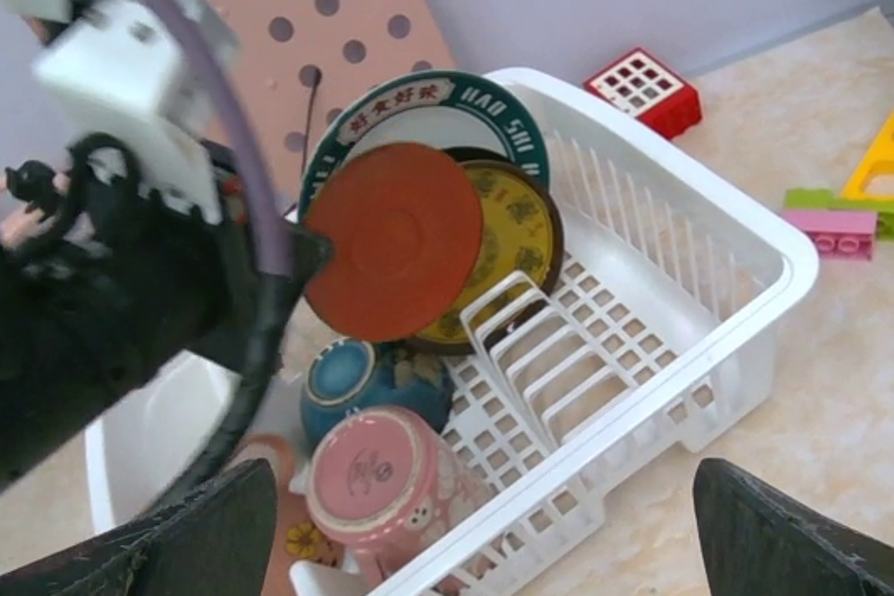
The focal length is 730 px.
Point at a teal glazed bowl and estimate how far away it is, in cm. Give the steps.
Location: (371, 388)
Edges: (299, 400), (451, 377)
Span in the image = sqrt((451 - 299)^2 + (400 - 377)^2) = 154 px
Real span: about 11.4 cm
Depth = focal length * real span / span in the image = 730 * 11.4 / 154 = 54.0 cm
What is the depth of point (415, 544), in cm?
41.7
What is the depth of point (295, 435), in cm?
56.5
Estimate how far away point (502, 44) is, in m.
0.673
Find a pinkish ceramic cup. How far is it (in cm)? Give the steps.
Location: (379, 470)
Edges: (331, 538), (438, 438)
Span in the image = sqrt((438 - 331)^2 + (538 - 438)^2) = 146 px
Real span: about 8.1 cm
Depth = focal length * real span / span in the image = 730 * 8.1 / 146 = 40.5 cm
